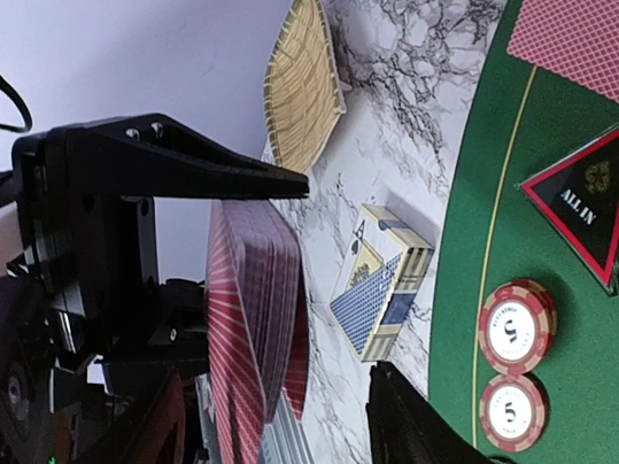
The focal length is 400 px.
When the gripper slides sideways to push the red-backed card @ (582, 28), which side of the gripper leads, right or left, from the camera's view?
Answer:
right
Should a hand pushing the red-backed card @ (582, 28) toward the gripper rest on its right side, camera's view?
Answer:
yes
